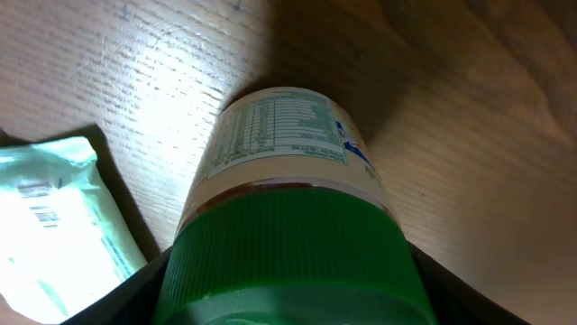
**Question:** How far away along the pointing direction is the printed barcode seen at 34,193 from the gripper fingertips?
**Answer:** 3.5 centimeters ahead.

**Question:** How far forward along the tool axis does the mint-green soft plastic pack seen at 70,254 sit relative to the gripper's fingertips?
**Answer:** The mint-green soft plastic pack seen at 70,254: 3.9 centimeters.

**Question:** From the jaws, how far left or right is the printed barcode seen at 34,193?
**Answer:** Close to 10.8 centimeters left.

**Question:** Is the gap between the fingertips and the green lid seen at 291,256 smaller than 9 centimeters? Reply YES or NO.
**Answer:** YES

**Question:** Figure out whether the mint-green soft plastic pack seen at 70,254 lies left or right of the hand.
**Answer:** Left, that's it.

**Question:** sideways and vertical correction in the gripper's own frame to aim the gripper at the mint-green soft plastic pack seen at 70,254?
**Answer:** Aligning the claw with the mint-green soft plastic pack seen at 70,254 in the gripper frame takes 10.7 centimeters left and 3.1 centimeters down.

